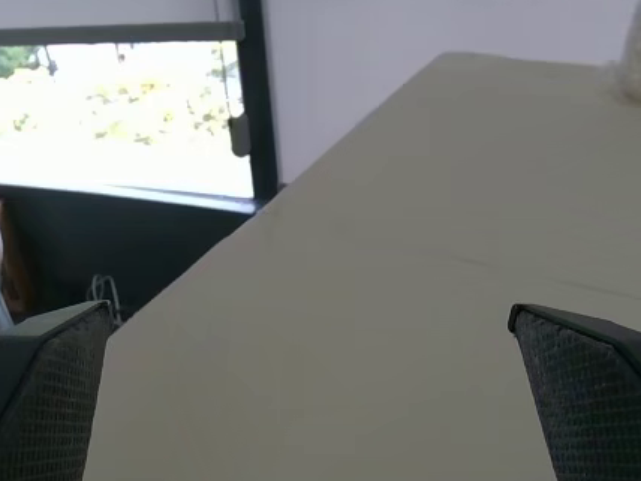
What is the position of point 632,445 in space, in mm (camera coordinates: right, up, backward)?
(38, -25, -75)

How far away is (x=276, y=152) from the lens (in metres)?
1.133

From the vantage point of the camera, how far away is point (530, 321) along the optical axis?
10.3cm

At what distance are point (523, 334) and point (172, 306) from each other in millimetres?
226

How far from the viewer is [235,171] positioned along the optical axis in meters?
1.179

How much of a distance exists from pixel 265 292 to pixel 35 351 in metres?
0.244

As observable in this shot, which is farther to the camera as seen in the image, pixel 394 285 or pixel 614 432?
pixel 394 285

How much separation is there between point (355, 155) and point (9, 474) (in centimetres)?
42.7

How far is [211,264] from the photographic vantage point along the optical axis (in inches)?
13.26

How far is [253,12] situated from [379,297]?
0.809m

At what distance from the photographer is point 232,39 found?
1017 millimetres

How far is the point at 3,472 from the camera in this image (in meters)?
0.058

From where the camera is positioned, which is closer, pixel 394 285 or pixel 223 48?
pixel 394 285

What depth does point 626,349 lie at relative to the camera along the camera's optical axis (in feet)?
0.262

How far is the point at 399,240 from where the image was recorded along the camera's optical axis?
14.13 inches

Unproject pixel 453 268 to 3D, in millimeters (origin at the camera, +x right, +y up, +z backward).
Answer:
(71, -16, -332)

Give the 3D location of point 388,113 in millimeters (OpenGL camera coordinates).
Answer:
(60, 115, -555)

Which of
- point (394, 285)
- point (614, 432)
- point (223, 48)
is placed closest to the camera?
point (614, 432)

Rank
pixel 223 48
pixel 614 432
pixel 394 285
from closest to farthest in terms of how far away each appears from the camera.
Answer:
pixel 614 432 < pixel 394 285 < pixel 223 48

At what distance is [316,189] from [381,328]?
0.158 meters

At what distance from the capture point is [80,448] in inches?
3.17
